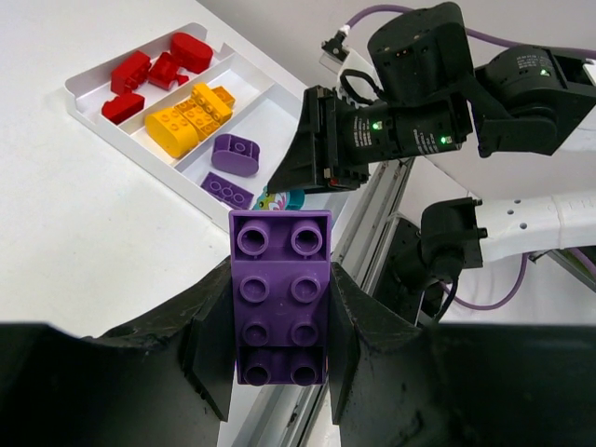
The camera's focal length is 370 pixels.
**Question:** How far off is the spot at (269, 212) from whoever took this picture? (in centimetres)
**Answer:** about 11.7 cm

**Question:** From the camera, how far is the spot at (264, 397)? (in centimetres)
**Answer:** about 38.6 cm

**Question:** I'm trying to tell which is farther from the camera, the spot at (176, 330) or the spot at (291, 164).
**Answer:** the spot at (291, 164)

**Question:** please estimate depth for the spot at (408, 84)
(in centimetres)
**Answer:** about 28.5 cm

**Question:** What's the as-the-crow-flies distance from the spot at (257, 371) to the spot at (176, 330)? (in centimetres)
**Answer:** about 6.0 cm

